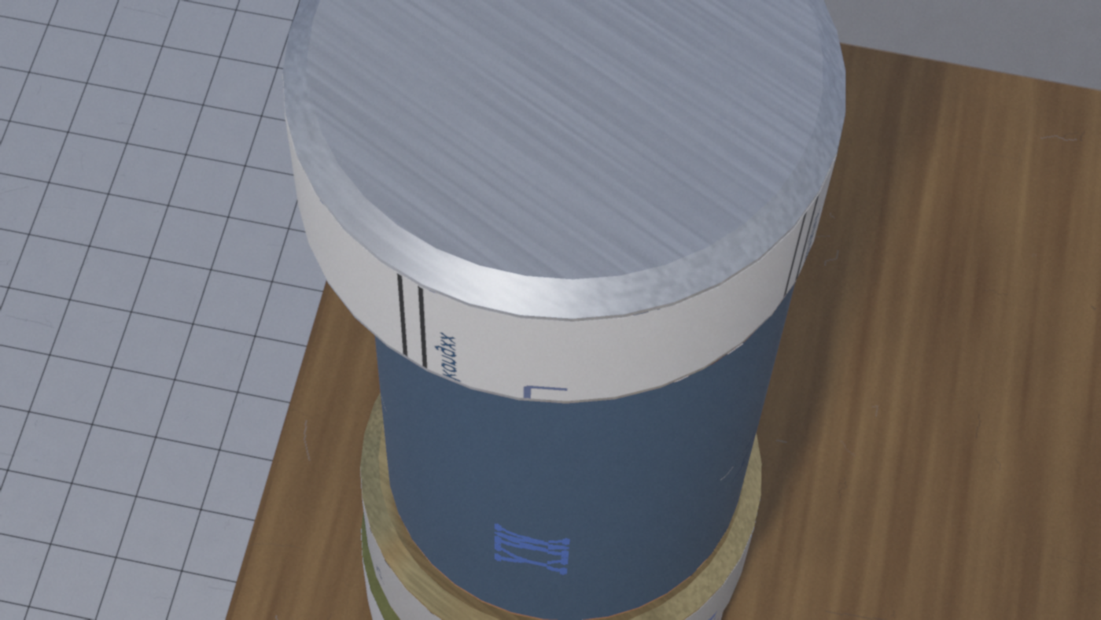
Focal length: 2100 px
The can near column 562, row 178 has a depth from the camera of 30.4 centimeters.
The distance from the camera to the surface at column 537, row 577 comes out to 40.0 centimeters.
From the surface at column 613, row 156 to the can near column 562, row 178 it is 0.8 centimeters.
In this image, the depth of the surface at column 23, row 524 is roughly 125.2 centimeters.
